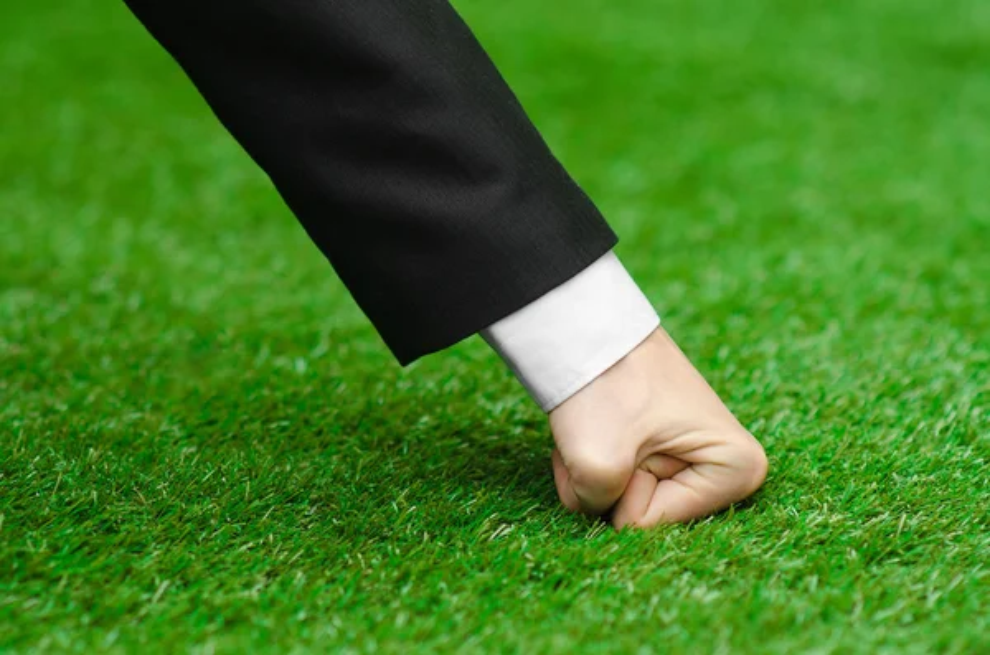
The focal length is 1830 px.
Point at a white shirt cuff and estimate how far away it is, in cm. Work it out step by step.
Position in the image: (575, 332)
Opposite edges: (512, 370), (641, 291)
Apparent span = sqrt((641 - 512)^2 + (370 - 291)^2) = 151 px
True span: about 7.5 cm
Distance = focal length * true span / apparent span = 1830 * 7.5 / 151 = 90.9 cm
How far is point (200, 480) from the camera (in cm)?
99.5
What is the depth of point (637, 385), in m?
0.92
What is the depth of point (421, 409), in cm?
115.5
